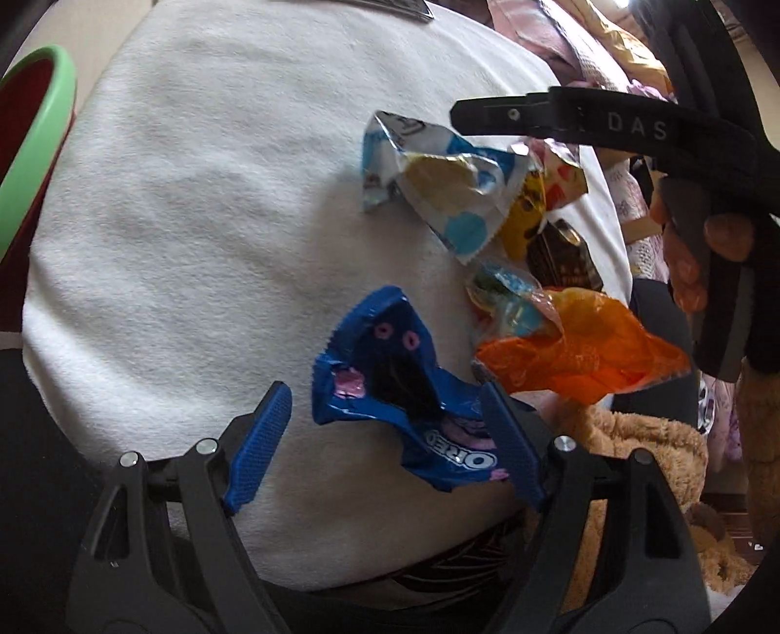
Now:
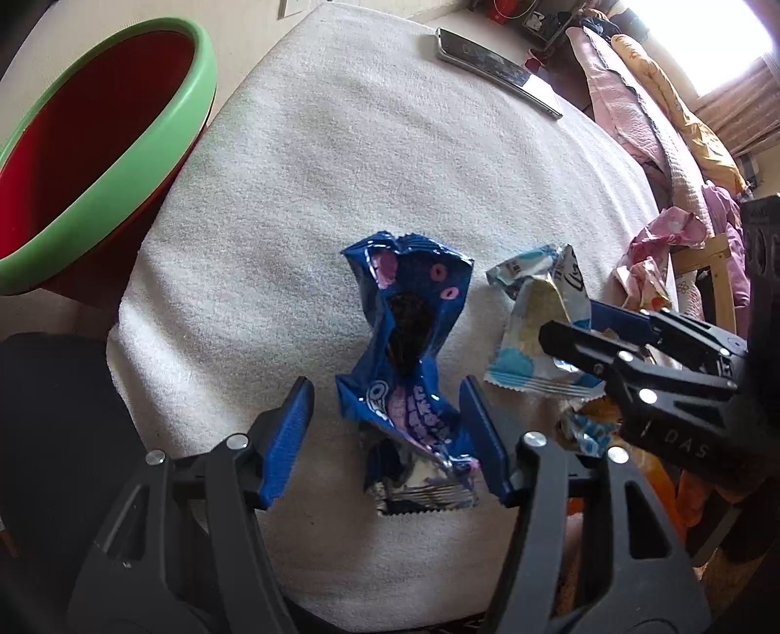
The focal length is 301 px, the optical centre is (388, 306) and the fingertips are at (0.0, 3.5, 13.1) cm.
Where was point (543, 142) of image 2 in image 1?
[407, 43]
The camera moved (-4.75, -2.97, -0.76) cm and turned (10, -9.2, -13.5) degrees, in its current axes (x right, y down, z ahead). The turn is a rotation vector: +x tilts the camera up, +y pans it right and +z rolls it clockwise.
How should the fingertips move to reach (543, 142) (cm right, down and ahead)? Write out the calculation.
Same point in image 1: (407, 43)
Lens distortion: too large to triangulate
Depth by eye: about 22.7 cm
Right of the camera: about 14.8 cm
Down from the camera: about -15.6 cm
Offset = (right, down, depth) - fingertips = (14.8, -15.6, 22.7) - (0.0, 3.5, 13.1) = (14.8, -19.1, 9.6) cm
Between the fingers? no
